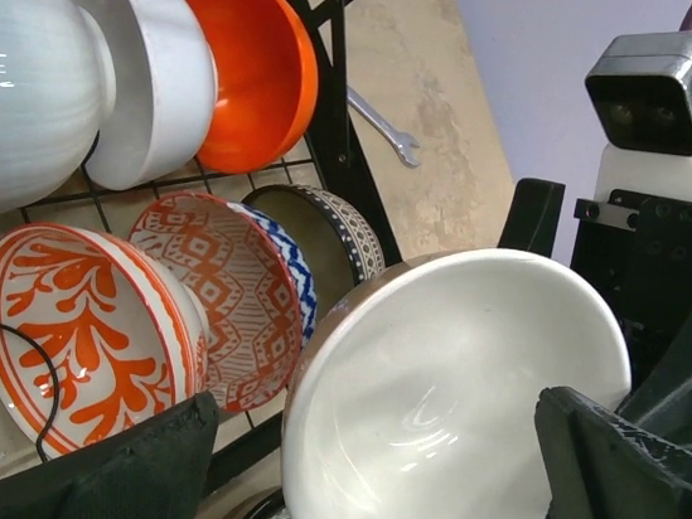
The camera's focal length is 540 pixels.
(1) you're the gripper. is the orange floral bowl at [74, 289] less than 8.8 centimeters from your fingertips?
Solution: Nope
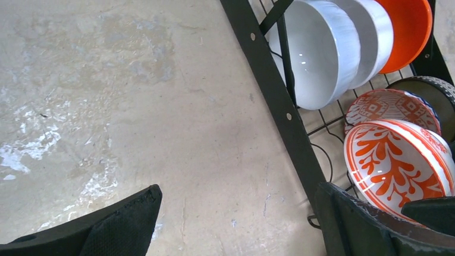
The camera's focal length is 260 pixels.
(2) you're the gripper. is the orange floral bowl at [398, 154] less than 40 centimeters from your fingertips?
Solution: Yep
